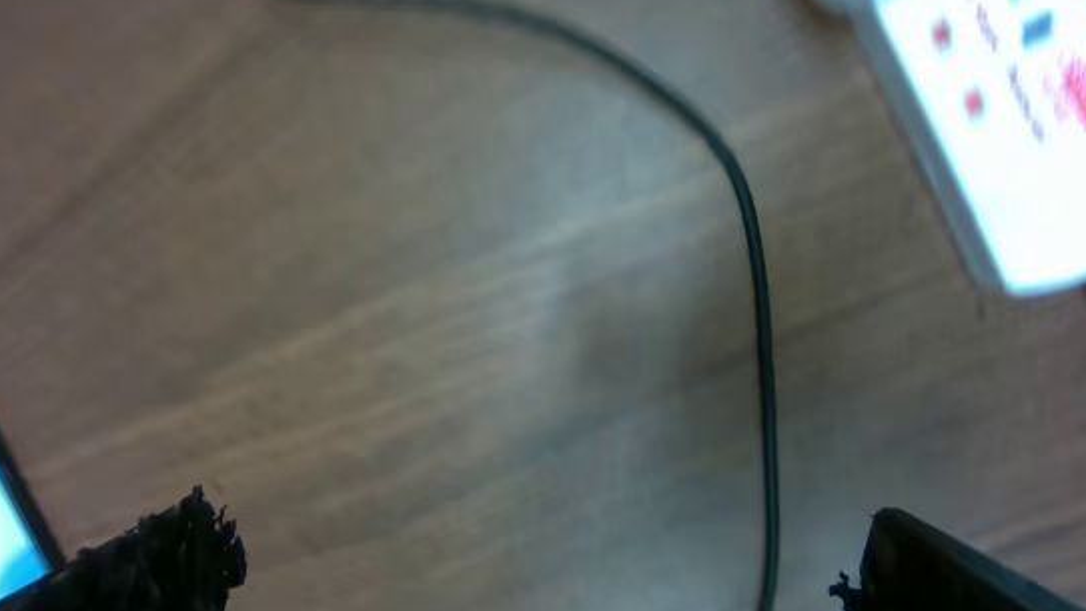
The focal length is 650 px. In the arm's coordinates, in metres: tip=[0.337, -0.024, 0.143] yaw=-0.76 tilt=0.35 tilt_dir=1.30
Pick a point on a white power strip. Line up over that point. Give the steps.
White power strip: at (1038, 107)
Going straight down, the gripper lands at: (622, 346)
Offset right in the picture: about 0.120 m
Offset up in the picture: about 0.080 m
Picture right, in the arm's axes = (cos(yaw), sin(yaw)) = (cos(-0.76), sin(-0.76)) = (0.725, -0.689)
Picture up, in the arm's axes = (-sin(yaw), cos(yaw)) = (0.689, 0.725)
Move = offset right * picture right + offset up * picture up = 0.120 * (0.725, -0.689) + 0.080 * (0.689, 0.725) = (0.142, -0.025) m
Target = tip + move = (0.337, -0.024) + (0.142, -0.025) = (0.479, -0.049) m
Distance to move = sqrt(0.142^2 + (-0.025)^2) = 0.144 m
Lined up before the move (within 0.02 m)? 0.144 >= 0.02, so no
